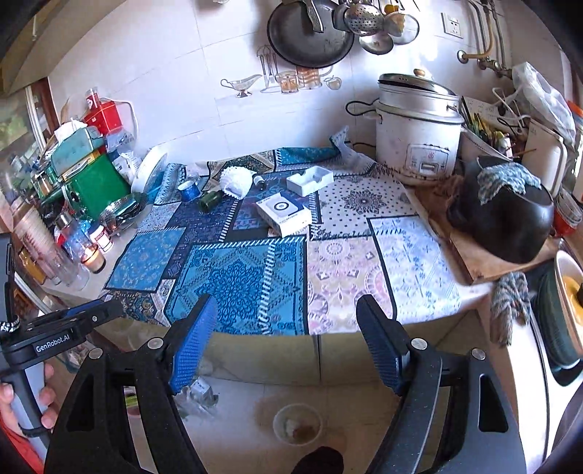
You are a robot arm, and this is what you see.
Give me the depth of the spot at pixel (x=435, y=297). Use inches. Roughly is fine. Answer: approximately 11 in
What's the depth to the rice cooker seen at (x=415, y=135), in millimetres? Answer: approximately 402 mm
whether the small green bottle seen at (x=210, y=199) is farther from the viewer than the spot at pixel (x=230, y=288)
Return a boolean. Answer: true
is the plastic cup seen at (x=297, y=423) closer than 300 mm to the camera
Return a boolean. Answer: false
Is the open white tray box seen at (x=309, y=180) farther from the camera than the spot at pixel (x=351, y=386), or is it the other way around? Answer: the spot at pixel (x=351, y=386)
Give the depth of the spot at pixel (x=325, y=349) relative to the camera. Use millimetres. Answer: approximately 447 mm
